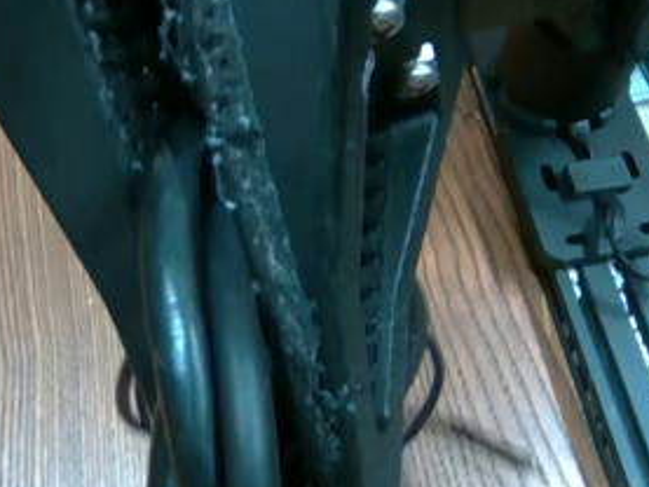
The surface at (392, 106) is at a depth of 11.2 centimetres.
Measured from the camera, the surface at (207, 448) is 7.2 centimetres away.
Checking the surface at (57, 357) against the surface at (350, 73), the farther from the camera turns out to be the surface at (57, 357).
